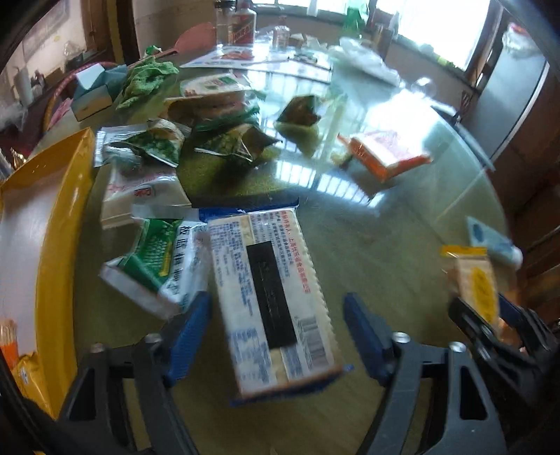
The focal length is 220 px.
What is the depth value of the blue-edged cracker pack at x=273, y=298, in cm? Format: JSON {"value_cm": 10.8}
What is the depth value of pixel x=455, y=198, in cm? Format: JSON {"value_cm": 23.7}
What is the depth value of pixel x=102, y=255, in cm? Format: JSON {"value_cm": 15.0}
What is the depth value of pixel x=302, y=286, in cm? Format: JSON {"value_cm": 11.2}
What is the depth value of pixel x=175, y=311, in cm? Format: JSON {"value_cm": 10.4}
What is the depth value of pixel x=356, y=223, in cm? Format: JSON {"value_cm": 19.7}
